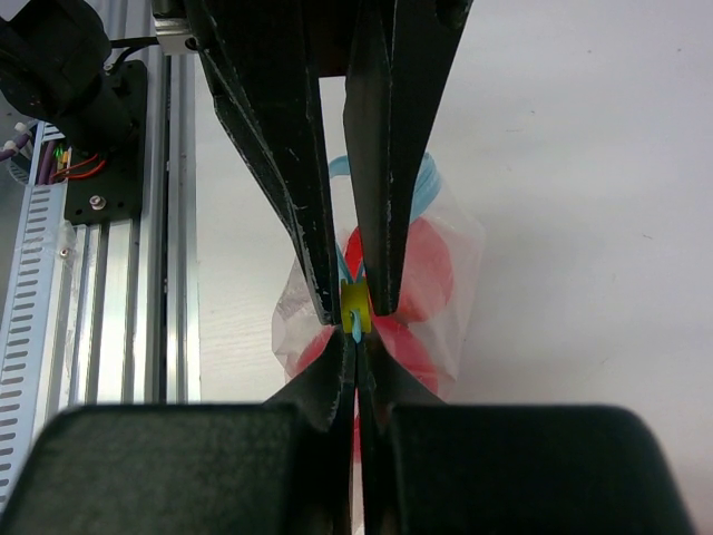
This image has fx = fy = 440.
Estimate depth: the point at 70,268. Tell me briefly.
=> 390mm.
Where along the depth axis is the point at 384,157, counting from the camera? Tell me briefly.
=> Somewhere near 100mm.
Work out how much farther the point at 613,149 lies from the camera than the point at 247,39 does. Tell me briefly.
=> Roughly 330mm.
